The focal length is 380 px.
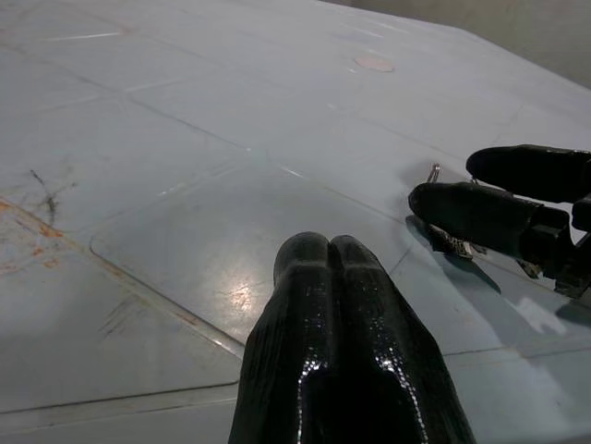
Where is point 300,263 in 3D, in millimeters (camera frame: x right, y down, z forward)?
(0, 9, 78)

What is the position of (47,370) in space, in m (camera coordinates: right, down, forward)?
(-0.074, 0.044, 0.109)

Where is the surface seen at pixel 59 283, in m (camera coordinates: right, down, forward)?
(-0.086, 0.022, 0.132)

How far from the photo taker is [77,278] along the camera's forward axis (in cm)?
13.5

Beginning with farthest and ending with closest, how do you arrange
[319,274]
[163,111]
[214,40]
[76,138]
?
1. [214,40]
2. [163,111]
3. [76,138]
4. [319,274]

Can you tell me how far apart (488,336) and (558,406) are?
0.032 m

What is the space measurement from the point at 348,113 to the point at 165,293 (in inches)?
8.68

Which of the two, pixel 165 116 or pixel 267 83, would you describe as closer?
pixel 165 116

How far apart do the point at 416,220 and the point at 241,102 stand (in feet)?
0.519

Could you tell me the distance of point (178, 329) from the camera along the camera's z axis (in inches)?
5.03

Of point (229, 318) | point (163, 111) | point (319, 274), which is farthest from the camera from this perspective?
point (163, 111)

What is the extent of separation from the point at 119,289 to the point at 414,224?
0.147 m

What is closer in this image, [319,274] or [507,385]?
[319,274]

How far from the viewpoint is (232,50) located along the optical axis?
0.371 meters

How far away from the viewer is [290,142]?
24.6 cm

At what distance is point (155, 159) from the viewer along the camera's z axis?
201 millimetres

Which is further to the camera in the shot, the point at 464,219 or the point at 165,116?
the point at 165,116

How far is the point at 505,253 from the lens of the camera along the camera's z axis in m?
0.167

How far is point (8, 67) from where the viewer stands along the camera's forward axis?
25.0 cm

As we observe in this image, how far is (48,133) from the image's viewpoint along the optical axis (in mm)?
200

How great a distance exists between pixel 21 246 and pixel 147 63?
0.214 m

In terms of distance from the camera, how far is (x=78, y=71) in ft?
0.878

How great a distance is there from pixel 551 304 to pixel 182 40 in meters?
0.373
